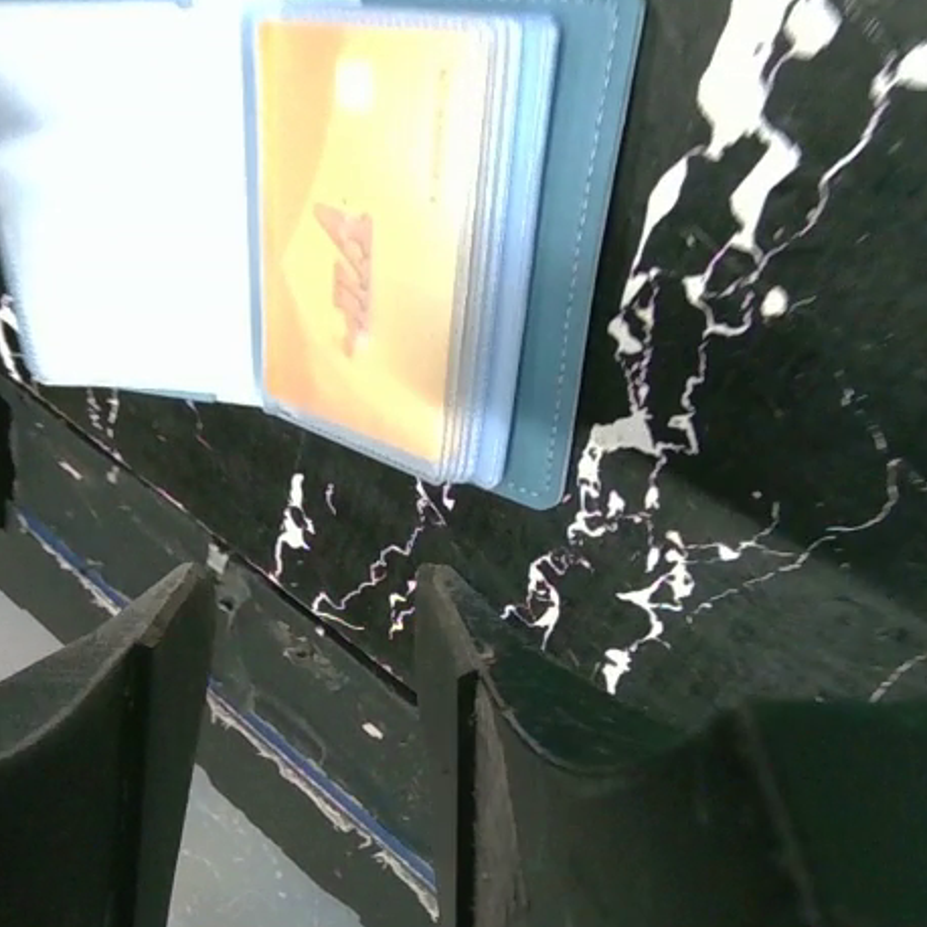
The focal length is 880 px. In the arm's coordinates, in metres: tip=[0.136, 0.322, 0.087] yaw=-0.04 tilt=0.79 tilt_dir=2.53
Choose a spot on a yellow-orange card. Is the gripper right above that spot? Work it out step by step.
Yellow-orange card: at (373, 88)
Going straight down, the gripper lands at: (493, 462)
Offset right in the image ≈ -0.030 m
Offset up in the image ≈ 0.074 m
Image right, in the arm's axes = (cos(yaw), sin(yaw)) = (cos(-0.04), sin(-0.04)) = (0.999, -0.040)
Image up, in the arm's axes = (-sin(yaw), cos(yaw)) = (0.040, 0.999)
Move = offset right × image right + offset up × image up = -0.030 × (0.999, -0.040) + 0.074 × (0.040, 0.999) = (-0.027, 0.075) m
Target = tip + move = (0.136, 0.322) + (-0.027, 0.075) = (0.109, 0.397) m
Length of the move = √((-0.027)² + 0.075²) = 0.080 m
Lined up (within 0.02 m)? 0.080 ≥ 0.02, so no
